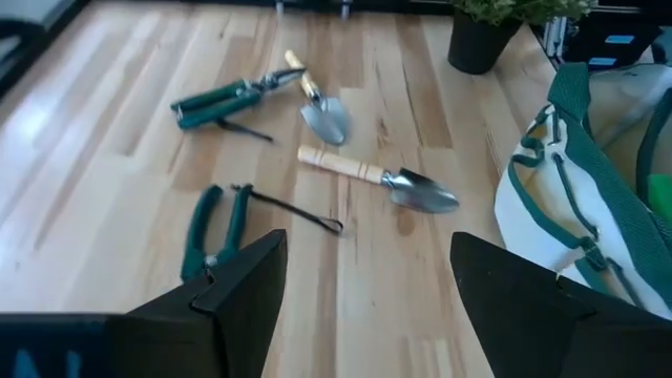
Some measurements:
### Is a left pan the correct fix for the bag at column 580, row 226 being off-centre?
No.

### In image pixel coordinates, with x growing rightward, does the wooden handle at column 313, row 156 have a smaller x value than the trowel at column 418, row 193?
Yes.

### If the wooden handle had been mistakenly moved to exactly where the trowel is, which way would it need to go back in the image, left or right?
Left.

